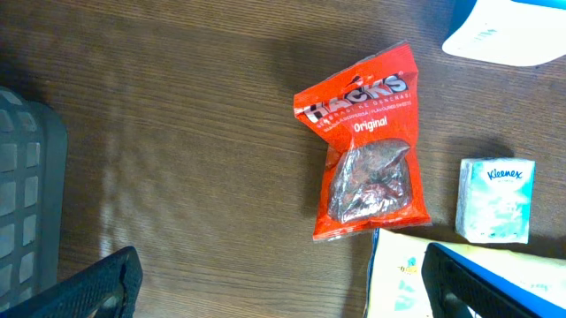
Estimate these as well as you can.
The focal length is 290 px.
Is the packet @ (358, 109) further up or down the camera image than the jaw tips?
Up.
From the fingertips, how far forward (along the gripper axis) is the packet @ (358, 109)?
149 millimetres.
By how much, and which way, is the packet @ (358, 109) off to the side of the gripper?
59 millimetres to the right.
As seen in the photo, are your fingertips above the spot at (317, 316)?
Yes.
